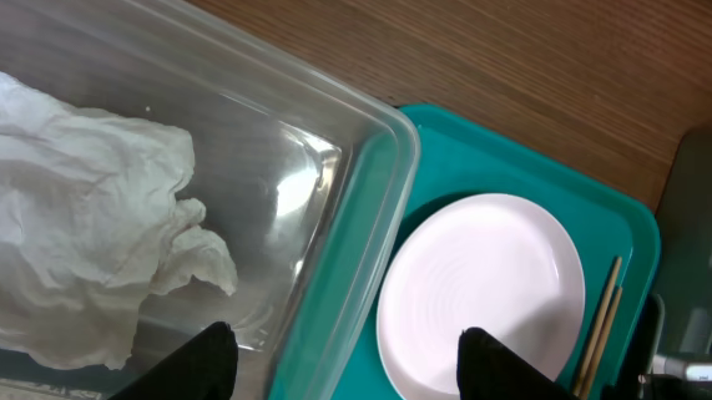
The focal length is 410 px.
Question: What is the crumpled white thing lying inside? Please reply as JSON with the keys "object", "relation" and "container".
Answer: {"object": "crumpled white thing", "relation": "in", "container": "clear plastic bin"}

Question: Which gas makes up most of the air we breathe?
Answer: Nitrogen

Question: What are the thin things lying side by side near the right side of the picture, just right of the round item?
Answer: They are two thin, light brown sticks that look like wood.

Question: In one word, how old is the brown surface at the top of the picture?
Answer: Unknown

Question: Estimate how far from the lens the plate near [485, 300] is.
Answer: 0.338 meters

